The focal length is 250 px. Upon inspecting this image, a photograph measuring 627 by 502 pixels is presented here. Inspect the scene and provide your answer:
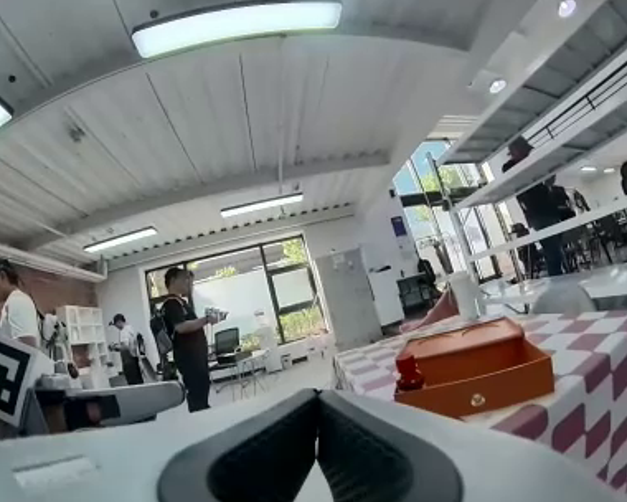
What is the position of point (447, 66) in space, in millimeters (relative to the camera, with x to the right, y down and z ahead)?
(1307, -1851, 1999)

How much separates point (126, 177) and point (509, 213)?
8244 mm

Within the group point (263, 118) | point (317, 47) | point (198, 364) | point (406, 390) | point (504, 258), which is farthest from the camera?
point (504, 258)

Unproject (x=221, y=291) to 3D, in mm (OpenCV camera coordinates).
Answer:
(-1785, 772, 4664)

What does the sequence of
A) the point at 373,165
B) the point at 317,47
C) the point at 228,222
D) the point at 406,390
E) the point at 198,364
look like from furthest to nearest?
the point at 228,222
the point at 373,165
the point at 198,364
the point at 317,47
the point at 406,390

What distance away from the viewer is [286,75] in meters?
1.939

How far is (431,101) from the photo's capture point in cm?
240.9

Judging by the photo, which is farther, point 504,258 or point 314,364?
point 504,258

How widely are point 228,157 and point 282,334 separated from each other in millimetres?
3234

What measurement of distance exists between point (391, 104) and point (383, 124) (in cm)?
34.7

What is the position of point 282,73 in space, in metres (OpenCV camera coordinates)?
(-0.268, -1.524, 1.912)

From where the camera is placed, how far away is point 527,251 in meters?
3.508

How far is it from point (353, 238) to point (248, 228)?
85.09 inches

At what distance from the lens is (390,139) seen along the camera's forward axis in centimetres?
327.1

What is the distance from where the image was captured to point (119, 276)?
4321mm

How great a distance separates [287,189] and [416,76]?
242.0 cm

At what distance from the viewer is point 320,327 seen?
468.5 cm

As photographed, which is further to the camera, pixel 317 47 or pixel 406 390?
pixel 317 47

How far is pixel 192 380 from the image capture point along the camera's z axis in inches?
75.11

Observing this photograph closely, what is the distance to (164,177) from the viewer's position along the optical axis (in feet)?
9.022

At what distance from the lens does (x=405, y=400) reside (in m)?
0.324

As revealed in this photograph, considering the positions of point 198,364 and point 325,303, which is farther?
point 325,303

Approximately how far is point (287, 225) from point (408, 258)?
8.762 feet
